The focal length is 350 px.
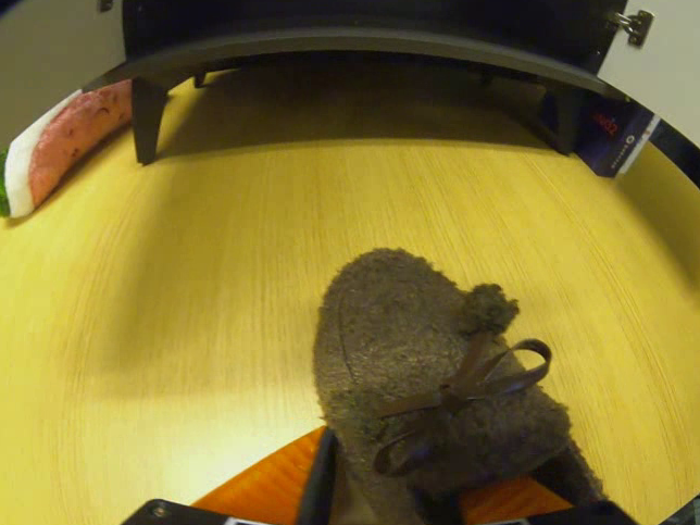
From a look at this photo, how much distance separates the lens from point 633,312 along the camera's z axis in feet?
0.65

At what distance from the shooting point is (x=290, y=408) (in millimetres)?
156

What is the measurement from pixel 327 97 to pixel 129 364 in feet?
1.26

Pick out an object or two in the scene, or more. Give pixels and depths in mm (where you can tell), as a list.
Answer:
- ribbon bow (458,401)
- pale yellow wood-grain floor (120,333): 177 mm

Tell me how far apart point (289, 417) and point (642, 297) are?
0.926ft

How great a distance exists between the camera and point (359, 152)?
302 millimetres

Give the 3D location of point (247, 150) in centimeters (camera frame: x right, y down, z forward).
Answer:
(-9.7, -12.0, 30.1)

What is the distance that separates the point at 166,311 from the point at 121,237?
3.80 inches

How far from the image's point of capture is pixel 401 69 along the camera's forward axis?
50.4cm

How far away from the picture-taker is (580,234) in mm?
250

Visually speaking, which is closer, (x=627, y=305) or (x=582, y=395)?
(x=582, y=395)

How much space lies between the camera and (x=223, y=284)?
0.667 feet

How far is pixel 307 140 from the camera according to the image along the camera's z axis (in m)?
0.31

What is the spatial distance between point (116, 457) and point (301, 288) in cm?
15.9

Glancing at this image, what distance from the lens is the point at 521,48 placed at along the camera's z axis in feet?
0.89

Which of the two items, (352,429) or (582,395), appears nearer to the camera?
(352,429)

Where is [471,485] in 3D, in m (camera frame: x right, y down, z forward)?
(0.036, 0.078, 0.082)

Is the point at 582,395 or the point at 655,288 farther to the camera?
the point at 655,288
